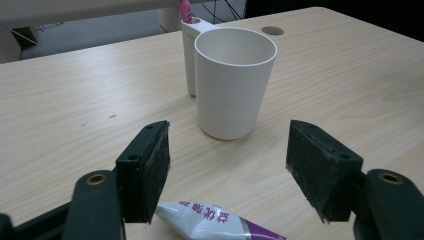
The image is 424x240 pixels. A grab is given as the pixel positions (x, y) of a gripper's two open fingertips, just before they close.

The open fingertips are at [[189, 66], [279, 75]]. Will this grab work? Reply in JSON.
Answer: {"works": true}

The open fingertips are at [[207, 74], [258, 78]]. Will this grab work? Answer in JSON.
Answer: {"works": false, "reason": "too_narrow"}

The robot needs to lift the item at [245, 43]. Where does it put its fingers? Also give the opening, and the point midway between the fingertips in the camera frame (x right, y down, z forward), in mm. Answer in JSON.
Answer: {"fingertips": [[187, 69], [280, 75]], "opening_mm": 90, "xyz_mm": [20, -47, 211]}

